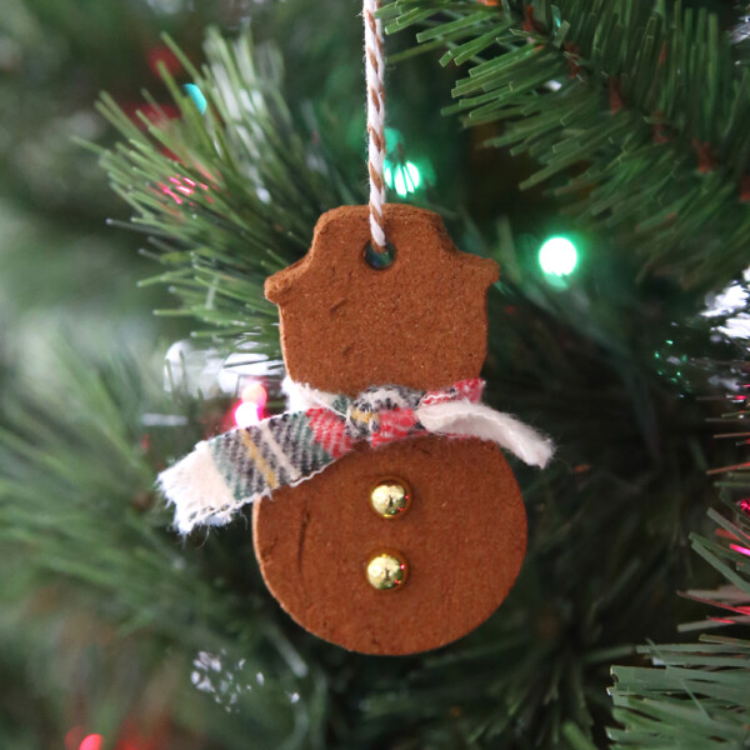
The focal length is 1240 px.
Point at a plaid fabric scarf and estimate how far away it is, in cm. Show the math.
Position in the image: (328, 439)
Edge pixels: (159, 480), (530, 428)
Size in pixels = sqrt((530 - 159)^2 + (480 - 428)^2) = 375 px
Actual size: about 6.7 cm
Distance = focal length * actual size / size in pixels = 1240 * 6.7 / 375 = 22.2 cm
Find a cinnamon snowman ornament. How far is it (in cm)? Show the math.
Position in the image: (378, 445)
Edge pixels: (374, 651), (385, 205)
Size in pixels = sqrt((385 - 374)^2 + (651 - 205)^2) = 446 px
Actual size: about 8.0 cm
Distance = focal length * actual size / size in pixels = 1240 * 8.0 / 446 = 22.2 cm
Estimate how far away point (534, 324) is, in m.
0.26
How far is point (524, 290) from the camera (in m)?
0.26
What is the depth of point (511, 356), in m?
0.26
